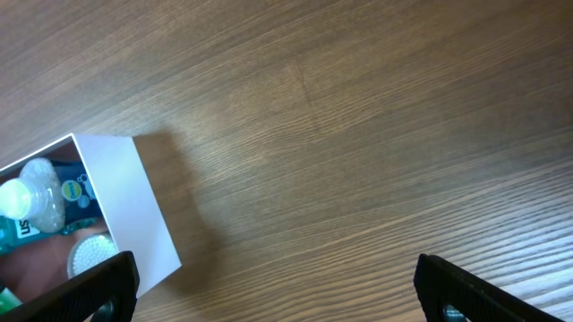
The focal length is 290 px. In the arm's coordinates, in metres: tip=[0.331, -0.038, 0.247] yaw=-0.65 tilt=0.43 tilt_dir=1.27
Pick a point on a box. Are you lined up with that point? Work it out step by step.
Box: pixel (134, 223)
Where the gripper would land: (318, 184)
Error right in the picture ≈ -0.210 m
Error up in the picture ≈ -0.046 m
Picture right, in the arm's axes = (cos(yaw), sin(yaw)) = (cos(-0.65), sin(-0.65)) = (0.796, -0.605)
Picture up, in the arm's axes = (-sin(yaw), cos(yaw)) = (0.605, 0.796)
Move = error right × picture right + error up × picture up = -0.210 × (0.796, -0.605) + (-0.046) × (0.605, 0.796) = (-0.195, 0.090) m
Target = tip + move = (0.331, -0.038) + (-0.195, 0.090) = (0.136, 0.052) m
Distance to move = √((-0.195)² + 0.090²) = 0.215 m
Lined up (within 0.02 m)? 0.215 ≥ 0.02, so no
